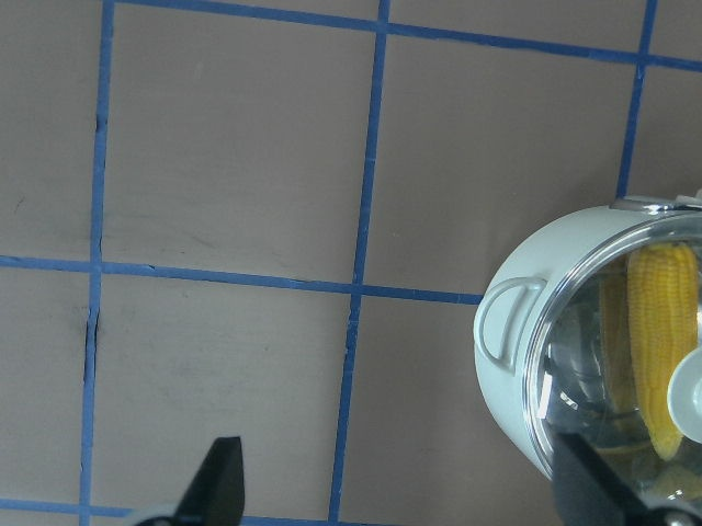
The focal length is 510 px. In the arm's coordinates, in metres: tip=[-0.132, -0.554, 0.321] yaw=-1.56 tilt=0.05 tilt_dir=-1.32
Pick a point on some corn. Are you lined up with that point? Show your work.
Corn: at (661, 278)
Going straight down, the gripper lands at: (352, 293)
Error right in the picture ≈ 0.241 m
Error up in the picture ≈ 0.022 m
Picture right, in the arm's axes = (cos(yaw), sin(yaw)) = (cos(-1.56), sin(-1.56)) = (0.011, -1.000)
Picture up, in the arm's axes = (-sin(yaw), cos(yaw)) = (1.000, 0.011)
Move = error right * picture right + error up * picture up = 0.241 * (0.011, -1.000) + 0.022 * (1.000, 0.011) = (0.025, -0.241) m
Target = tip + move = (-0.132, -0.554) + (0.025, -0.241) = (-0.107, -0.795) m
Length of the move = sqrt(0.025^2 + (-0.241)^2) = 0.242 m
Lined up (within 0.02 m)? 0.242 >= 0.02, so no
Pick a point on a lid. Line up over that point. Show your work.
Lid: at (612, 377)
Going straight down, the gripper lands at: (352, 293)
Error right in the picture ≈ 0.229 m
Error up in the picture ≈ -0.071 m
Picture right, in the arm's axes = (cos(yaw), sin(yaw)) = (cos(-1.56), sin(-1.56)) = (0.011, -1.000)
Picture up, in the arm's axes = (-sin(yaw), cos(yaw)) = (1.000, 0.011)
Move = error right * picture right + error up * picture up = 0.229 * (0.011, -1.000) + (-0.071) * (1.000, 0.011) = (-0.068, -0.230) m
Target = tip + move = (-0.132, -0.554) + (-0.068, -0.230) = (-0.200, -0.784) m
Length of the move = sqrt((-0.068)^2 + (-0.230)^2) = 0.240 m
Lined up before moving (within 0.02 m)? 0.240 >= 0.02, so no
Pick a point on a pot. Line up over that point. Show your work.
Pot: at (542, 306)
Going straight down, the gripper lands at: (352, 293)
Error right in the picture ≈ 0.129 m
Error up in the picture ≈ 0.009 m (measured parallel to the ground, though from here the point appears below the landing spot)
Picture right, in the arm's axes = (cos(yaw), sin(yaw)) = (cos(-1.56), sin(-1.56)) = (0.011, -1.000)
Picture up, in the arm's axes = (-sin(yaw), cos(yaw)) = (1.000, 0.011)
Move = error right * picture right + error up * picture up = 0.129 * (0.011, -1.000) + 0.009 * (1.000, 0.011) = (0.010, -0.129) m
Target = tip + move = (-0.132, -0.554) + (0.010, -0.129) = (-0.122, -0.683) m
Length of the move = sqrt(0.010^2 + (-0.129)^2) = 0.129 m
Lined up before moving (within 0.02 m)? 0.129 >= 0.02, so no
